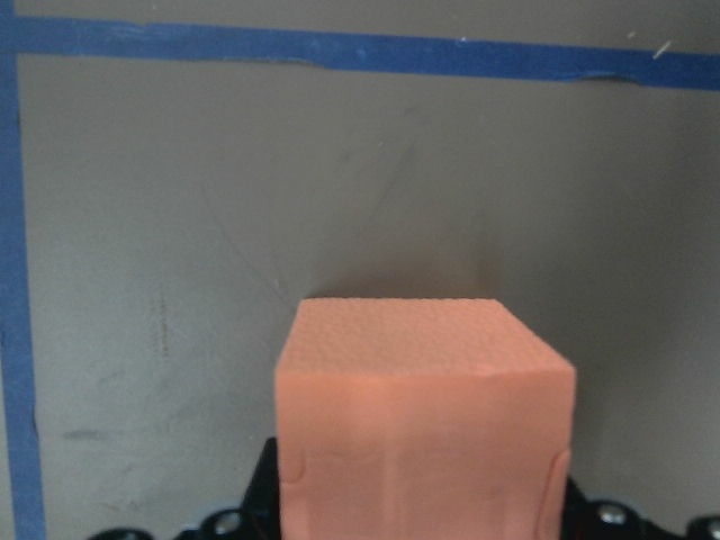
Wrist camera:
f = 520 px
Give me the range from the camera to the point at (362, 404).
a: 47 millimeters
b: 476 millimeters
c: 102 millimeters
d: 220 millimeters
c: 102 millimeters
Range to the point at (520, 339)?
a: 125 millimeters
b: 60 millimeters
a: 125 millimeters
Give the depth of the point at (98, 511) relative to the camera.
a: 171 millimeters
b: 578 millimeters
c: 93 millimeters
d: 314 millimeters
a: 171 millimeters
